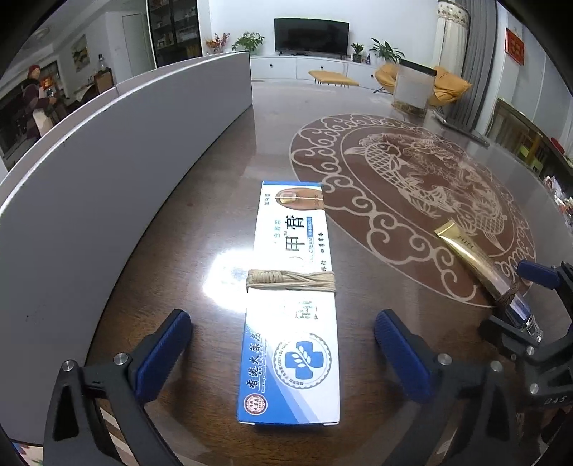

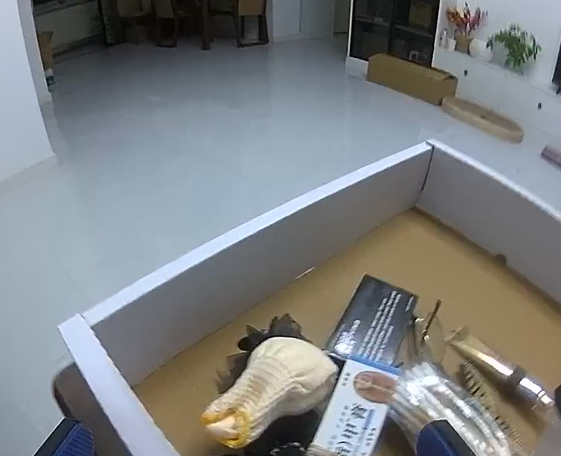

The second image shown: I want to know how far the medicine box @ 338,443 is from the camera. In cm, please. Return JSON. {"estimate_cm": 21.4}
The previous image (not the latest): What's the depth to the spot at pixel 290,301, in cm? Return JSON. {"estimate_cm": 10.3}
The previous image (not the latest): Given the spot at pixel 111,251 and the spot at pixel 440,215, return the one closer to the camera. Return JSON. {"estimate": "spot at pixel 111,251"}
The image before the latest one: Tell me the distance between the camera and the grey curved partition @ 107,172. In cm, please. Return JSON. {"estimate_cm": 9.8}
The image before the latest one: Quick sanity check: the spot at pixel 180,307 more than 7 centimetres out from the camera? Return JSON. {"estimate": true}
